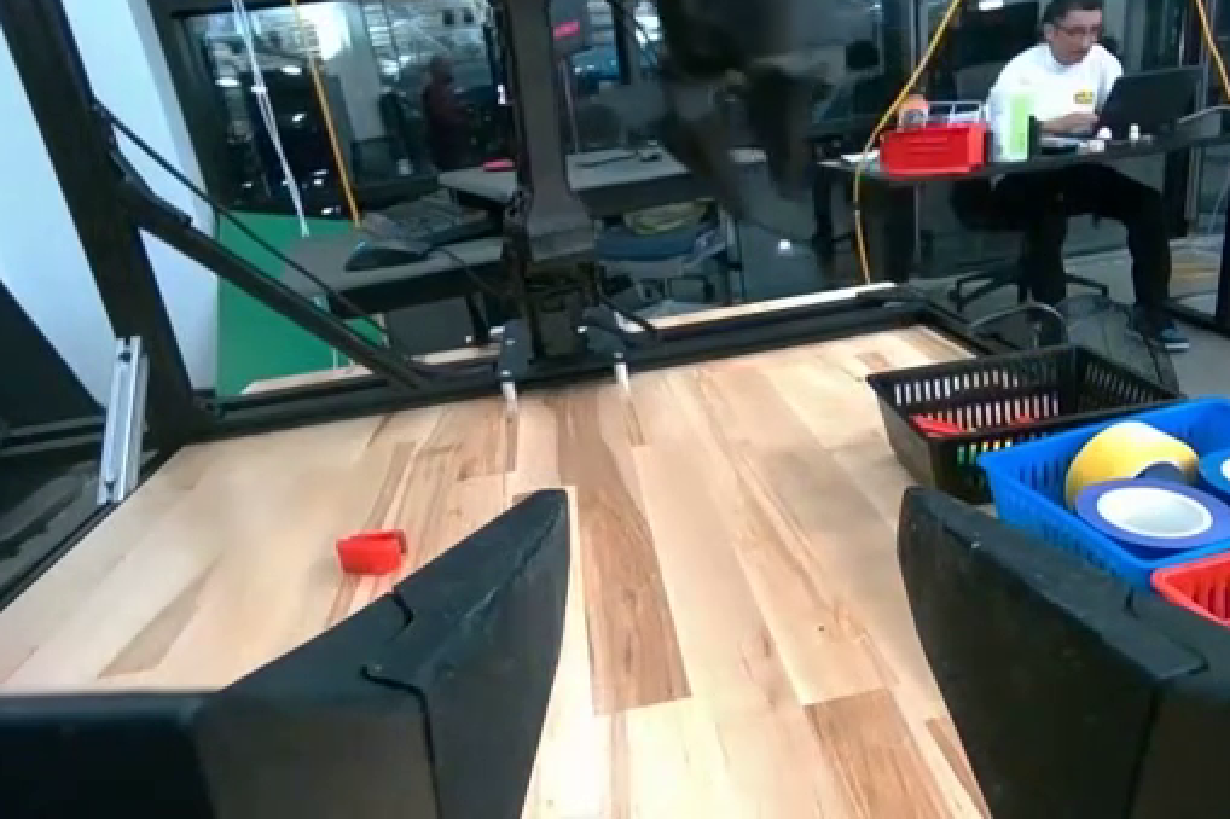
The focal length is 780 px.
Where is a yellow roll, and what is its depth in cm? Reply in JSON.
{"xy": [1132, 445], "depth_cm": 38.3}
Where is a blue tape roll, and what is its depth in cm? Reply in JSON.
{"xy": [1158, 515], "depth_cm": 33.8}
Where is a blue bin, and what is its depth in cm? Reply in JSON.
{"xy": [1219, 423], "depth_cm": 41.6}
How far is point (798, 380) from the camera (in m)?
0.69
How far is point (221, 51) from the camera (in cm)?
295.8
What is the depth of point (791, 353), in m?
0.76
